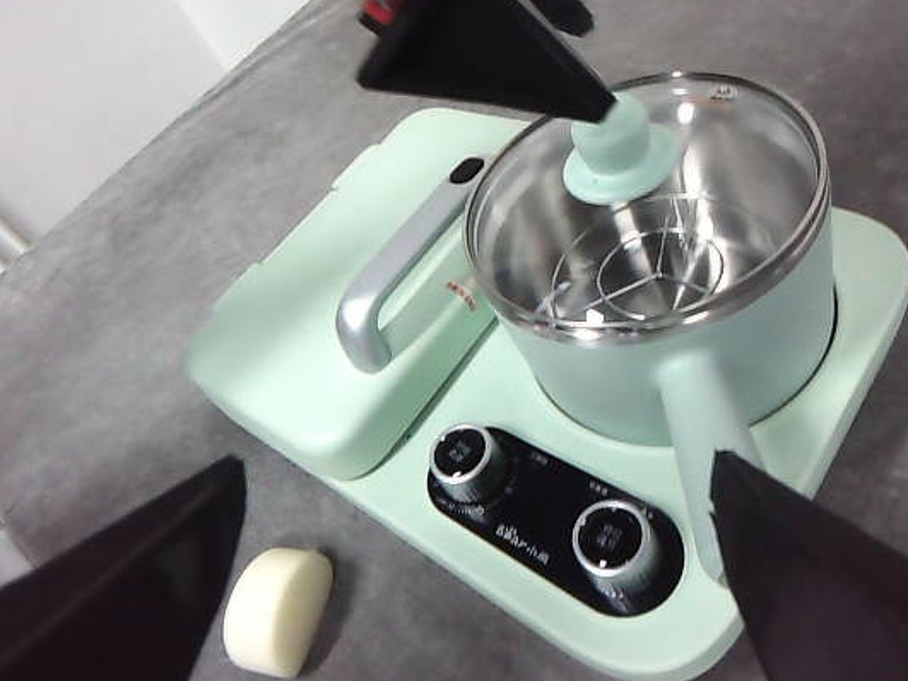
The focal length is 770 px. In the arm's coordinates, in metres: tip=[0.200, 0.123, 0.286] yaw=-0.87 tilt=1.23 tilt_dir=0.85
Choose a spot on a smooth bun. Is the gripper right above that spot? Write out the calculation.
Smooth bun: pixel (279, 611)
Spot straight below the gripper: below the picture
Gap right in the picture ≈ -0.201 m
Gap up in the picture ≈ 0.112 m
Picture right, in the arm's axes = (cos(yaw), sin(yaw)) = (cos(-0.87), sin(-0.87)) = (0.645, -0.764)
Picture up, in the arm's axes = (-sin(yaw), cos(yaw)) = (0.764, 0.645)
Move = gap right × picture right + gap up × picture up = -0.201 × (0.645, -0.764) + 0.112 × (0.764, 0.645) = (-0.044, 0.226) m
Goal = tip + move = (0.200, 0.123) + (-0.044, 0.226) = (0.156, 0.349) m
Distance to move = √((-0.044)² + 0.226²) = 0.230 m
Lined up (within 0.02 m)? 0.230 ≥ 0.02, so no
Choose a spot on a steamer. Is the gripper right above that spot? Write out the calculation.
Steamer: pixel (671, 332)
Spot straight below the gripper: below the picture
Gap right in the picture ≈ 0.029 m
Gap up in the picture ≈ 0.132 m
Picture right, in the arm's axes = (cos(yaw), sin(yaw)) = (cos(-0.87), sin(-0.87)) = (0.645, -0.764)
Picture up, in the arm's axes = (-sin(yaw), cos(yaw)) = (0.764, 0.645)
Move = gap right × picture right + gap up × picture up = 0.029 × (0.645, -0.764) + 0.132 × (0.764, 0.645) = (0.120, 0.063) m
Goal = tip + move = (0.200, 0.123) + (0.120, 0.063) = (0.320, 0.186) m
Distance to move = √(0.120² + 0.063²) = 0.136 m
Lined up (within 0.02 m)? 0.136 ≥ 0.02, so no
